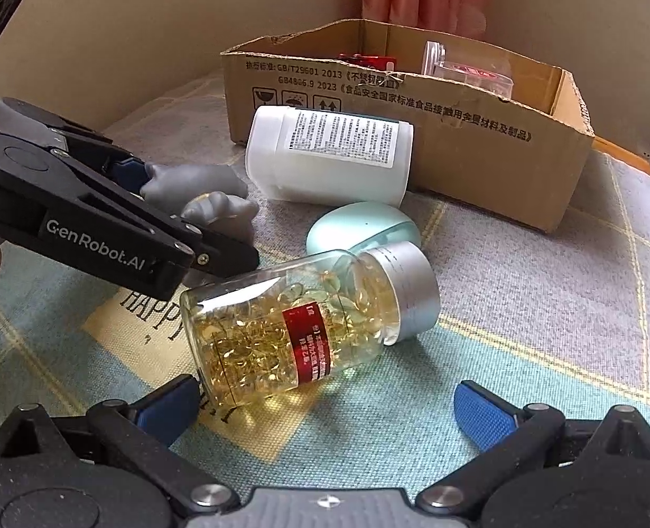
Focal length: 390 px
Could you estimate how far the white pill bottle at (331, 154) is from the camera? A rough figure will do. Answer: ~19 centimetres
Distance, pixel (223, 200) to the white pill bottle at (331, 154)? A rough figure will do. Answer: ~6 centimetres
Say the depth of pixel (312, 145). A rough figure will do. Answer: ~19 centimetres
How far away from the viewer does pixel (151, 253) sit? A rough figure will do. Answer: ~11 centimetres
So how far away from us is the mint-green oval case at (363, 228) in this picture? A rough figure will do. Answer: ~19 centimetres
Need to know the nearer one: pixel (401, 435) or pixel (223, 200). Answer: Pixel (401, 435)
